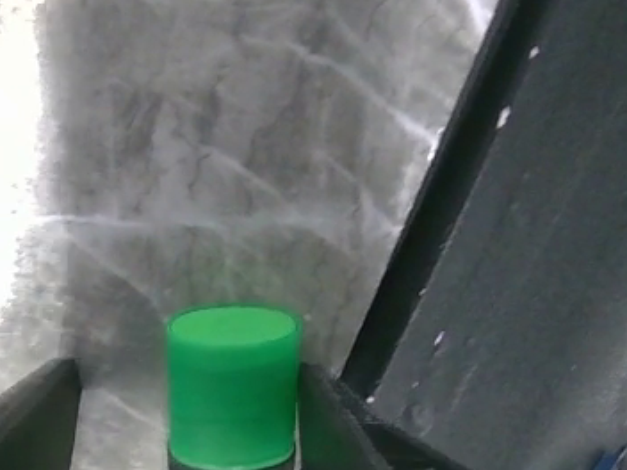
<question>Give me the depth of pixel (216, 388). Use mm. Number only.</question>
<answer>130</answer>
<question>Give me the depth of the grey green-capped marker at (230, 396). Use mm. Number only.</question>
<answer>130</answer>
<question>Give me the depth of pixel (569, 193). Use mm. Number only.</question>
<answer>141</answer>
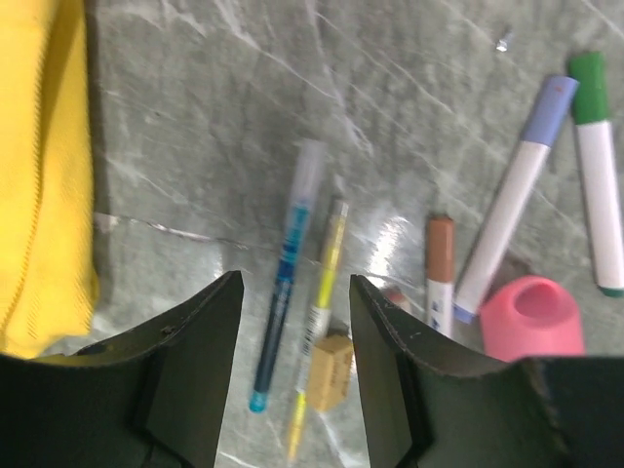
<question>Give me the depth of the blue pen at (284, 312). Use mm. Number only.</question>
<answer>191</answer>
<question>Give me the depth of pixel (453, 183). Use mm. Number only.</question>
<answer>185</answer>
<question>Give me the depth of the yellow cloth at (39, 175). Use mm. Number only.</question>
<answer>153</answer>
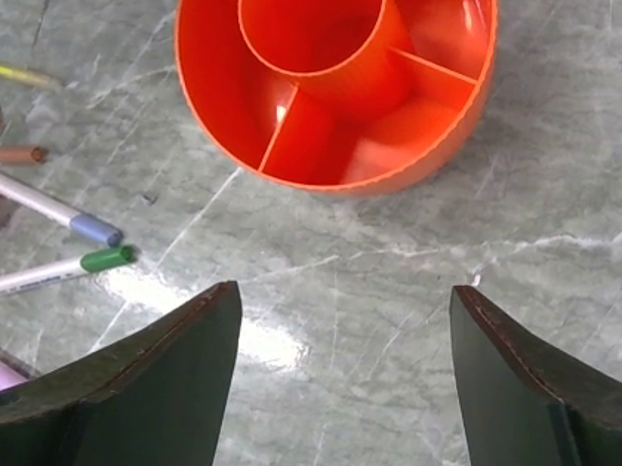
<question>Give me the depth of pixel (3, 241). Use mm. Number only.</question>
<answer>423</answer>
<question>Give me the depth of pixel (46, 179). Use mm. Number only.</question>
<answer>414</answer>
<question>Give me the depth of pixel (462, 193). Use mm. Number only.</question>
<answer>330</answer>
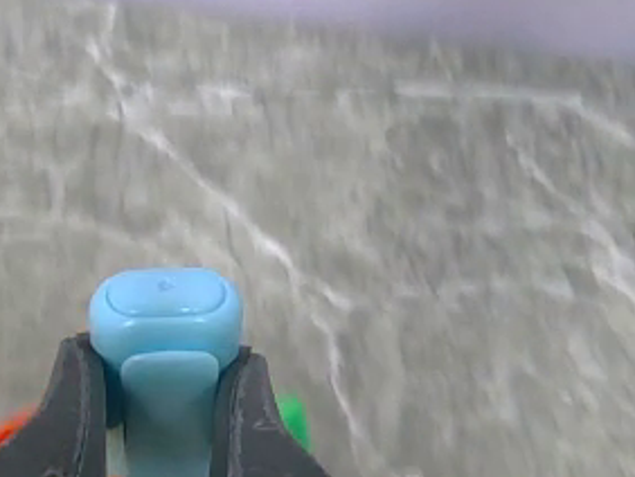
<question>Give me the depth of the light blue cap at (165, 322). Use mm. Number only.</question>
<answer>128</answer>
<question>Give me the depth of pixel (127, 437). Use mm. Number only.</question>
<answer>99</answer>
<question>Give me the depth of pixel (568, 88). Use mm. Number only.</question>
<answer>510</answer>
